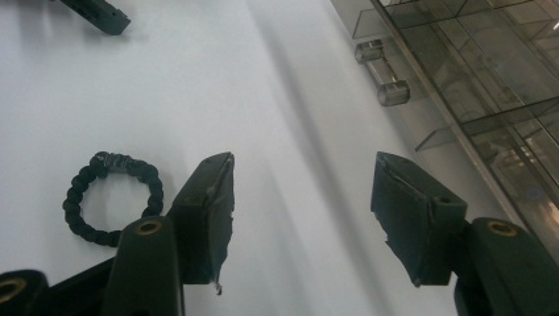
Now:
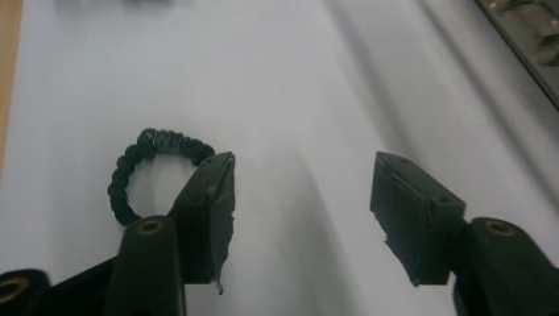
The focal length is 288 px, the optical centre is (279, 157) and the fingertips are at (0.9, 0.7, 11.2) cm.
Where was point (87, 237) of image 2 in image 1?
[44, 247]
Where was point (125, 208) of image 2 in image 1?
[79, 220]
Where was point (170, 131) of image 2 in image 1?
[119, 153]
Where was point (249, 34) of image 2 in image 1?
[195, 67]
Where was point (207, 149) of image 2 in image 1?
[151, 168]
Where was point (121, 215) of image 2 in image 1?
[76, 226]
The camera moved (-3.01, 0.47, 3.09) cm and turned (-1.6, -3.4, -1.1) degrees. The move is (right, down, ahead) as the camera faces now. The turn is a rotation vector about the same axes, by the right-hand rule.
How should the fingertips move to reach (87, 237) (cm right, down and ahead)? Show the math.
In image 1: (44, 247)
Lens distortion: small
With the camera's turn undone = (44, 247) rotated by (1.6, 3.4, 1.1) degrees = (71, 230)
Parallax in x = 71 - 87 = -16 px
Pixels from centre = 71 - 279 = -208 px
Depth = (focal length * move right - pixels from centre * move ahead) / parallax = (288 * (-3.01) - (-208) * 3.09) / (-16) = (-866.88 - (-642.72)) / (-16) = -224.16 / (-16) = 14.0 cm
Right of the camera = (x - centre x) * depth / focal length = (87 - 279) * 14.0 / 288 = -9.3 cm
Down from the camera = (y - centre y) * depth / focal length = (237 - 157) * 14.0 / 288 = 3.9 cm
From the fingertips = (right, down, depth) - fingertips = (-9.3, 3.9, 14.0) - (0.9, 0.7, 11.2) = (-10.2, 3.2, 2.8) cm
Would the fingertips close on that exact spot? no
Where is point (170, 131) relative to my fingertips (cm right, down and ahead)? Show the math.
In image 1: (119, 153)
Lens distortion: small
With the camera's turn undone = (119, 153) rotated by (1.6, 3.4, 1.1) degrees = (141, 142)
Parallax in x = 141 - 170 = -29 px
Pixels from centre = 141 - 279 = -138 px
Depth = (focal length * move right - pixels from centre * move ahead) / parallax = (288 * (-3.01) - (-138) * 3.09) / (-29) = (-866.88 - (-426.42)) / (-29) = -440.46 / (-29) = 15.2 cm
Right of the camera = (x - centre x) * depth / focal length = (170 - 279) * 15.2 / 288 = -5.8 cm
Down from the camera = (y - centre y) * depth / focal length = (131 - 157) * 15.2 / 288 = -1.4 cm
From the fingertips = (right, down, depth) - fingertips = (-5.8, -1.4, 15.2) - (0.9, 0.7, 11.2) = (-6.7, -2.1, 4.0) cm
Would the fingertips close on that exact spot? no
